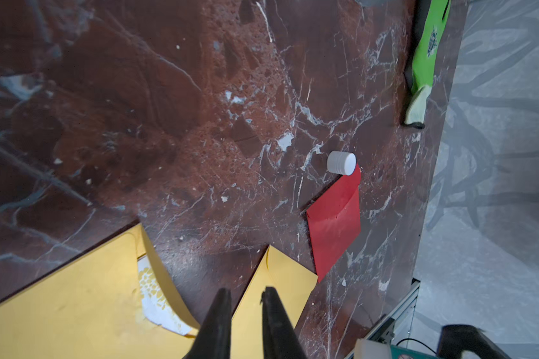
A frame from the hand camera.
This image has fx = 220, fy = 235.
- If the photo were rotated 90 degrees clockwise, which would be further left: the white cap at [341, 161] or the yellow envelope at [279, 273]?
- The yellow envelope
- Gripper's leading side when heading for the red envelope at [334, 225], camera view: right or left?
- Right
